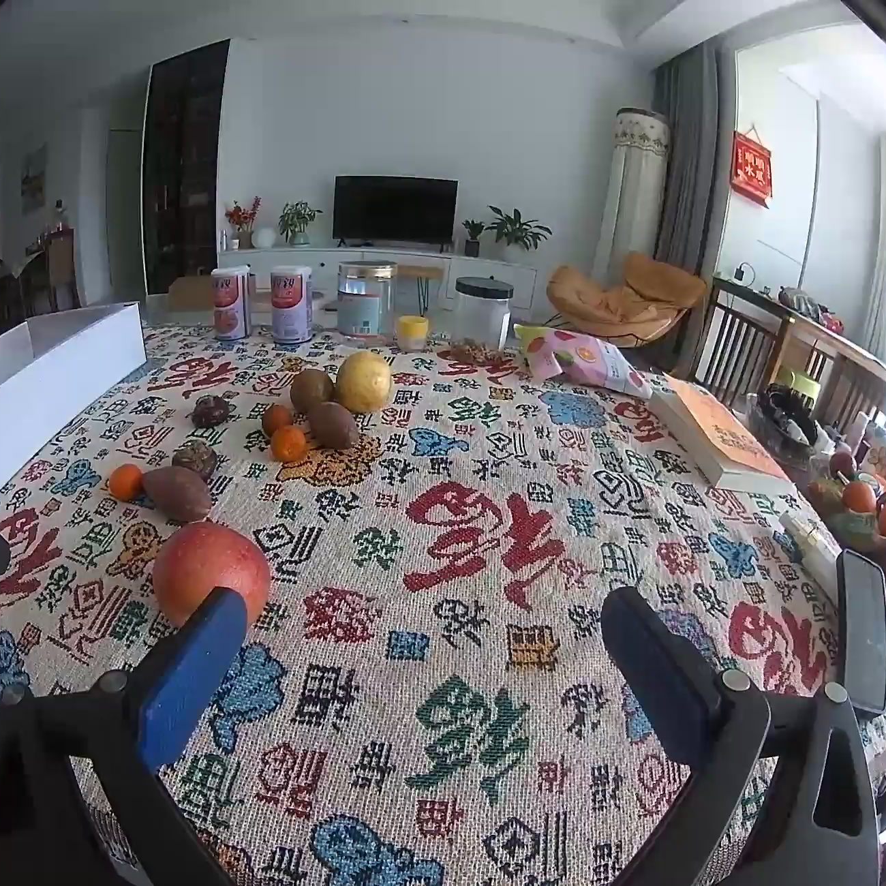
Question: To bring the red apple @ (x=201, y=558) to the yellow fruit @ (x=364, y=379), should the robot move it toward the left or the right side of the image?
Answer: right

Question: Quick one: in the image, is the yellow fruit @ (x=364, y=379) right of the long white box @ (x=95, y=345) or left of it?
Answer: right

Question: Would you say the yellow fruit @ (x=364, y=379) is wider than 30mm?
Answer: yep

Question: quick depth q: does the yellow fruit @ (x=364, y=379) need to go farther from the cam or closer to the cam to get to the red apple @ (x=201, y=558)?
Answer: closer

